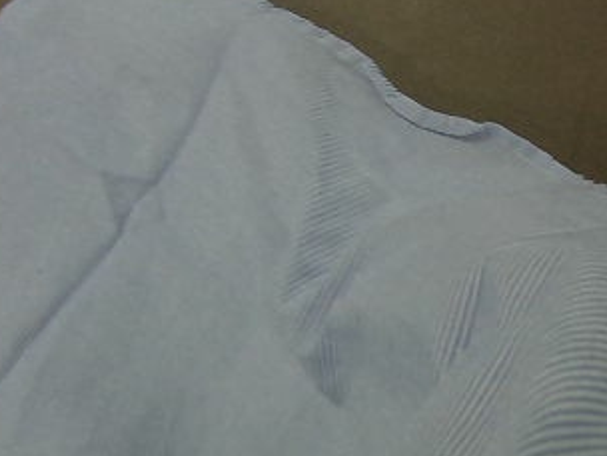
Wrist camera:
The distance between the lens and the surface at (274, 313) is 378 mm.
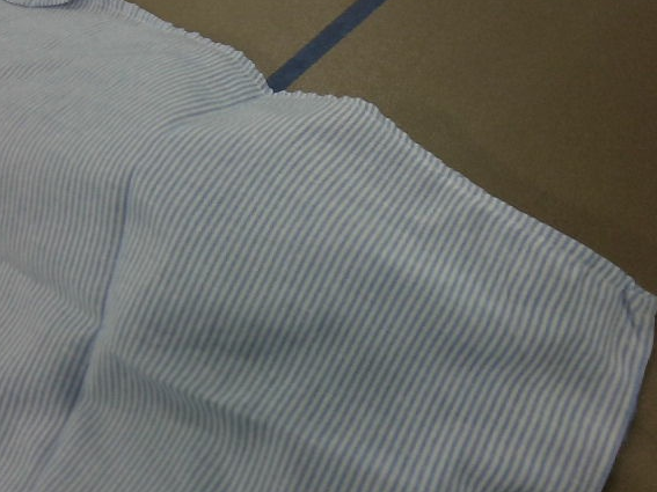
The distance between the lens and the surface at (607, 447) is 144 mm.
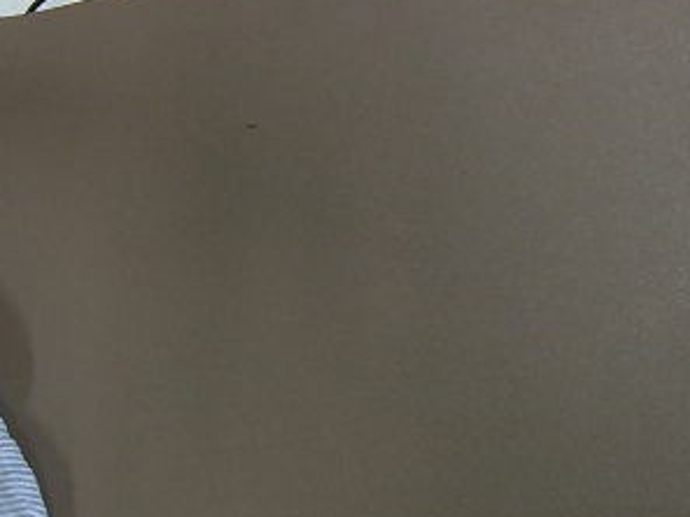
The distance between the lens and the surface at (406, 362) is 356 mm.
